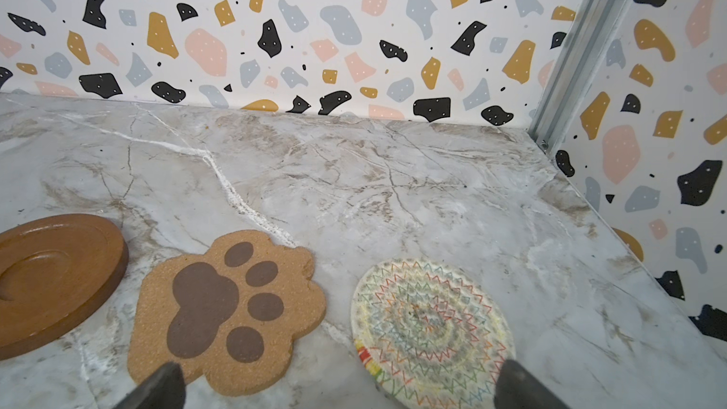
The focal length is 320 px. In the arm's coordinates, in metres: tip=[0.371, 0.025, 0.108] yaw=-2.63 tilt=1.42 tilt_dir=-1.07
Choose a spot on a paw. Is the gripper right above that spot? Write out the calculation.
Paw: pixel (226, 312)
Where the gripper would land: below the image
Gap right in the image ≈ -0.067 m
Gap up in the image ≈ 0.083 m
Image right, in the arm's axes = (cos(yaw), sin(yaw)) = (cos(-2.63), sin(-2.63)) = (-0.872, -0.490)
Image up, in the arm's axes = (-sin(yaw), cos(yaw)) = (0.490, -0.872)
Move = gap right × image right + gap up × image up = -0.067 × (-0.872, -0.490) + 0.083 × (0.490, -0.872) = (0.099, -0.040) m
Goal = tip + move = (0.371, 0.025) + (0.099, -0.040) = (0.470, -0.015) m
Length of the move = √(0.099² + (-0.040)²) = 0.107 m
Lined up (within 0.02 m)? 0.107 ≥ 0.02, so no
